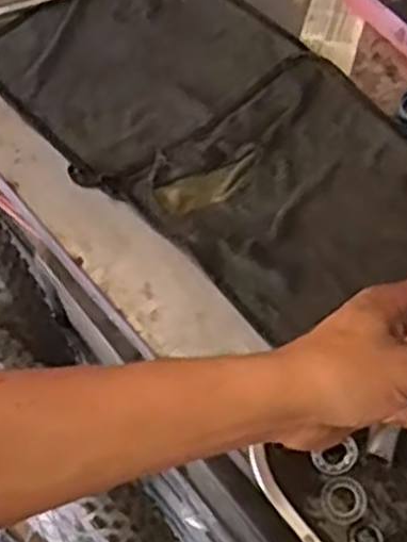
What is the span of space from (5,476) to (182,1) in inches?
19.09

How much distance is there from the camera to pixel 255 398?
39.8cm

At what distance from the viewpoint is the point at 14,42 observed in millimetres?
689

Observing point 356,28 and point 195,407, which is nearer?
point 195,407

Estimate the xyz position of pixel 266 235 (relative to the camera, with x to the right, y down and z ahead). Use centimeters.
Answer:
(5.0, -2.8, 61.5)

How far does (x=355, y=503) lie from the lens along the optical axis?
0.524m

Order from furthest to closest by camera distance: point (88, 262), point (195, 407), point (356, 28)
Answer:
point (356, 28) > point (88, 262) > point (195, 407)

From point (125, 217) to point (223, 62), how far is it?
168 mm

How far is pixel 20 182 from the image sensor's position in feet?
2.095

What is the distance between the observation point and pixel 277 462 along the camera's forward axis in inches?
21.14

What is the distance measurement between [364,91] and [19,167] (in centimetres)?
30.3

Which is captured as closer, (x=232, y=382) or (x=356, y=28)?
(x=232, y=382)

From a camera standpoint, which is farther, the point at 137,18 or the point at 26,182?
the point at 137,18

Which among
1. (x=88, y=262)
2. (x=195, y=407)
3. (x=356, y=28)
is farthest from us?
(x=356, y=28)

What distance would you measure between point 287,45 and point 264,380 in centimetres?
38.1

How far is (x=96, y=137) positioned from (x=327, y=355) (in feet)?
1.062

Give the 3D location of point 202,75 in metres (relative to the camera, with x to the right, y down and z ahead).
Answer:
(0.000, -0.172, 0.676)

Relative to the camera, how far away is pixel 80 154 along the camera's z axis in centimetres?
63.9

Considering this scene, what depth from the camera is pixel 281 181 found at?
0.632 meters

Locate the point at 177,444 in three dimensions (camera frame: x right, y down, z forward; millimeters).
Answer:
(-13, 86, 395)

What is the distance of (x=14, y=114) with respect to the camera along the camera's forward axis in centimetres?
66.1

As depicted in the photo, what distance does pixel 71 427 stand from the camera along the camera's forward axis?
14.90 inches

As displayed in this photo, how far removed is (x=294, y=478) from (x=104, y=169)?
285 millimetres
